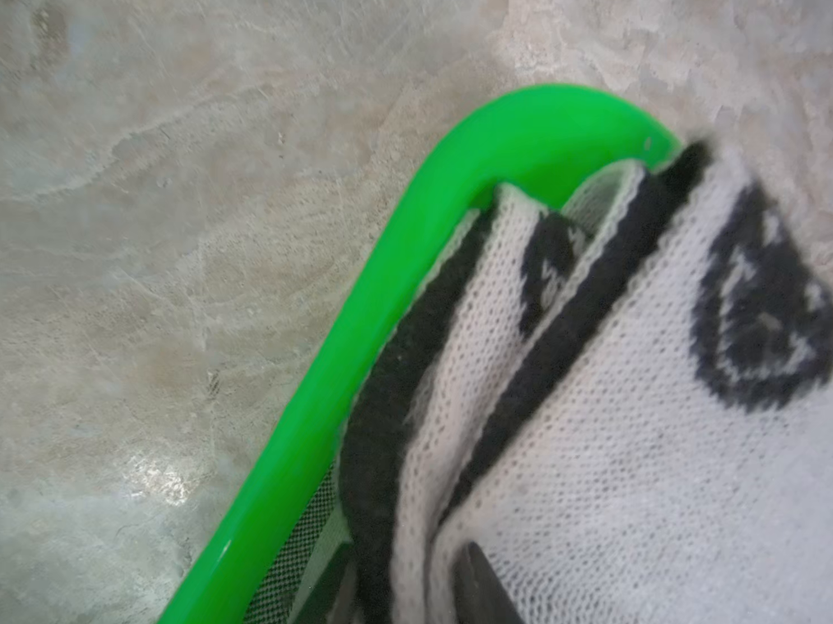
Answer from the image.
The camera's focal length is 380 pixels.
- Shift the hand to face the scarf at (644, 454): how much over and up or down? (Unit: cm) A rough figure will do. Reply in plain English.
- The planar move that aligns the end effector with the scarf at (644, 454) is 6 cm right and 1 cm up.
